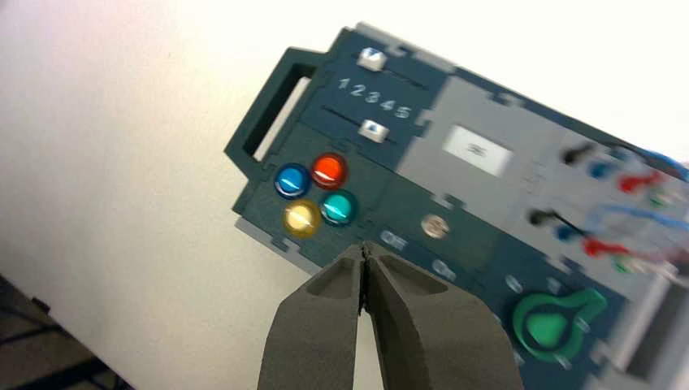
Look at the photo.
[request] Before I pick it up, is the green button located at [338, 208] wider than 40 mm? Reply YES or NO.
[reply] NO
